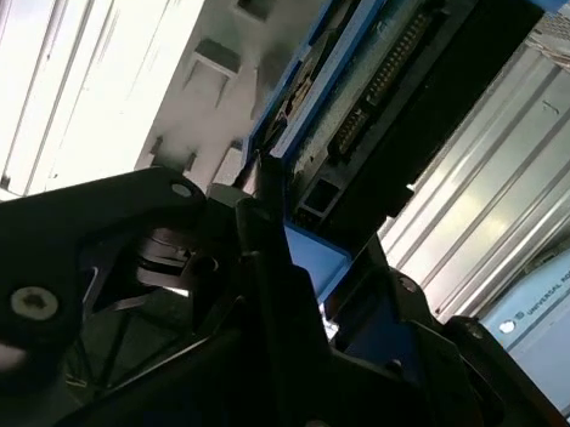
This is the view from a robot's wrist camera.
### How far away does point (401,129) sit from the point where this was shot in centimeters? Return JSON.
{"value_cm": 11.6}

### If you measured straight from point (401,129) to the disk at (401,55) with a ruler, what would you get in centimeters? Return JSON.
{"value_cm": 1.7}

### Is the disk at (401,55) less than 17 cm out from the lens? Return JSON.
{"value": true}

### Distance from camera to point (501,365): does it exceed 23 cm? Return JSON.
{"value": false}

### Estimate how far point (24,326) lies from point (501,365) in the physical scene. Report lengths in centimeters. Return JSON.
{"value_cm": 9.8}

